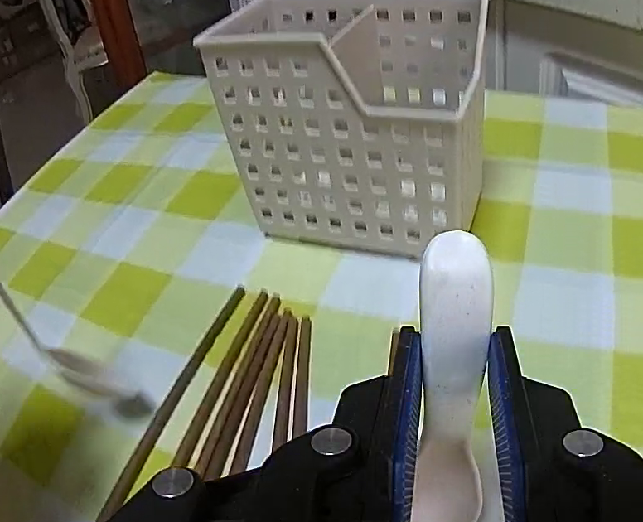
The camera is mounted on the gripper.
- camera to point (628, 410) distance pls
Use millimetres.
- approx. 212 mm
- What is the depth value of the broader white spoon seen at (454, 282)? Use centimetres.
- approx. 11.1 cm
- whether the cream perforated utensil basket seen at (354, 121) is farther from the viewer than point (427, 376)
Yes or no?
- yes
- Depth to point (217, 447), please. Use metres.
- approx. 0.251 m
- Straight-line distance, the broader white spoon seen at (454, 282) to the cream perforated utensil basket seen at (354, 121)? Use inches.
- approx. 6.5 in
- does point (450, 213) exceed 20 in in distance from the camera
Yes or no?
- no
